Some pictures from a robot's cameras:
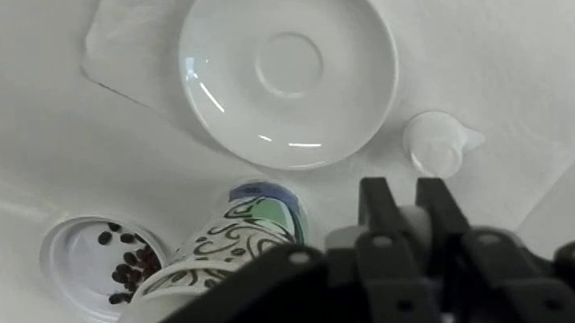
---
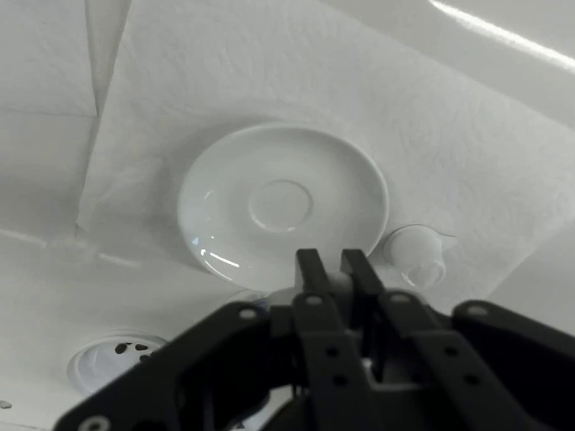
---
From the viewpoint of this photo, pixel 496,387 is 90 mm away.
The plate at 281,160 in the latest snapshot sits 265 mm from the camera.
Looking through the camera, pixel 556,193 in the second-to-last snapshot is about 340 mm away.
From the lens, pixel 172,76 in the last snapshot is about 238 mm away.
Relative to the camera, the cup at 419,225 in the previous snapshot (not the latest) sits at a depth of 160 mm.
